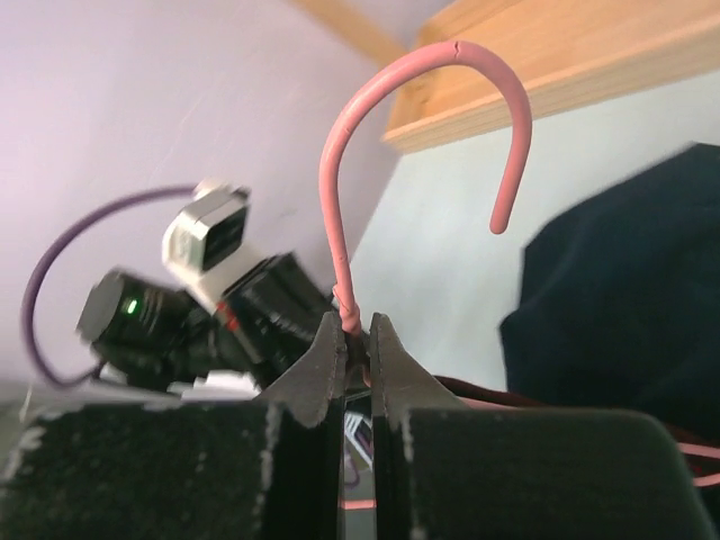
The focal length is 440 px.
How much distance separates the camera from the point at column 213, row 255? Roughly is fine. Roughly 11 inches.
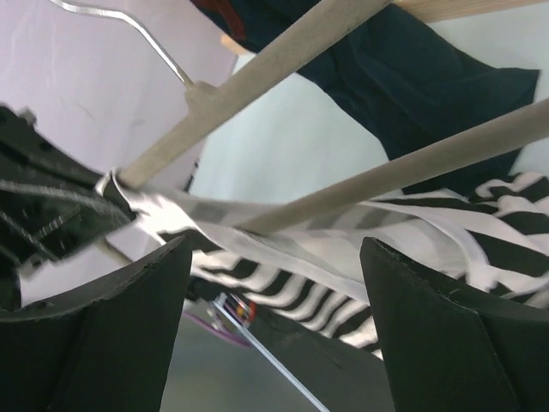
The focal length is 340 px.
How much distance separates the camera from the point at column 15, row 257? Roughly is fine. Roughly 8 inches.
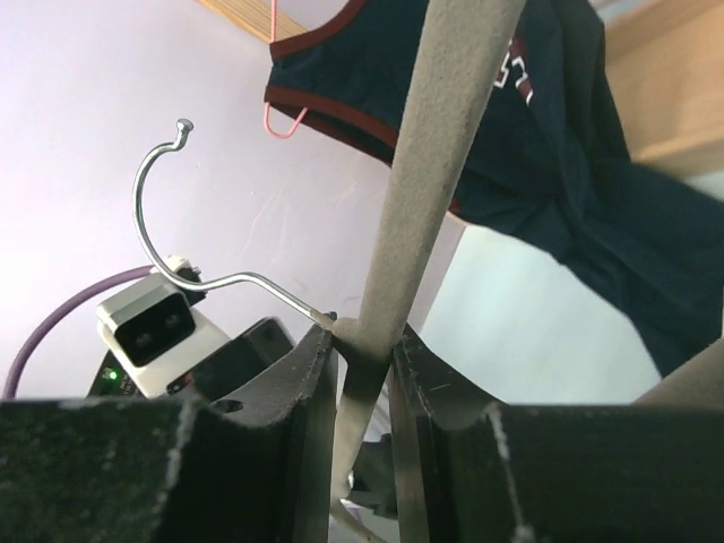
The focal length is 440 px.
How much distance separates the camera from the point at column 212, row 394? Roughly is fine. Roughly 10 inches.
